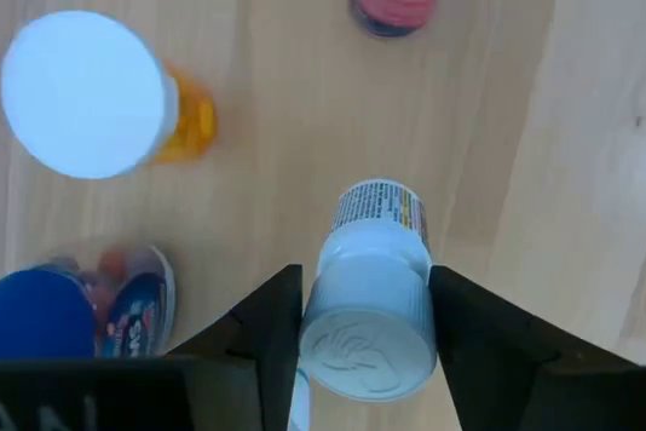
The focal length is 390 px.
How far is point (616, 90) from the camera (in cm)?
22.1
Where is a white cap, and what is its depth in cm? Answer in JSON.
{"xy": [88, 88], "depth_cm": 10.9}
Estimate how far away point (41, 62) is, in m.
0.11
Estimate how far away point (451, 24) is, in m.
0.17
